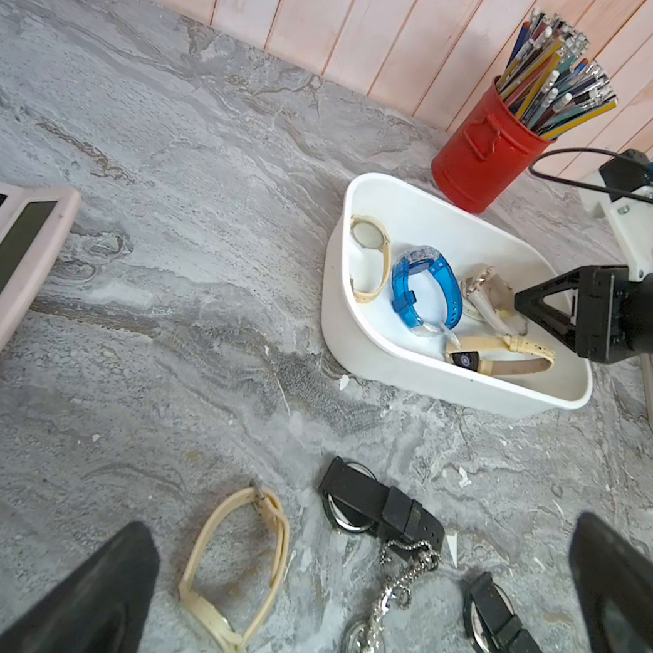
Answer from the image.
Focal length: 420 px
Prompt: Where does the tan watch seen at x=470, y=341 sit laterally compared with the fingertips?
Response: 9.3 cm right.

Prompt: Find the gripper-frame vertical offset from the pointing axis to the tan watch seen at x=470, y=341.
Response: 10.8 cm down.

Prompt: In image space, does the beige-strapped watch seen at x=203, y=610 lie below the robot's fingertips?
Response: Yes.

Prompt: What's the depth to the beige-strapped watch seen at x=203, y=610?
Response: About 18.9 cm.

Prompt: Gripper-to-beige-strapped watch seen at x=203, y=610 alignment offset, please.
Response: 7.1 cm left; 11.5 cm down.

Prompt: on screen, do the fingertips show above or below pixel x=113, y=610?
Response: Above.

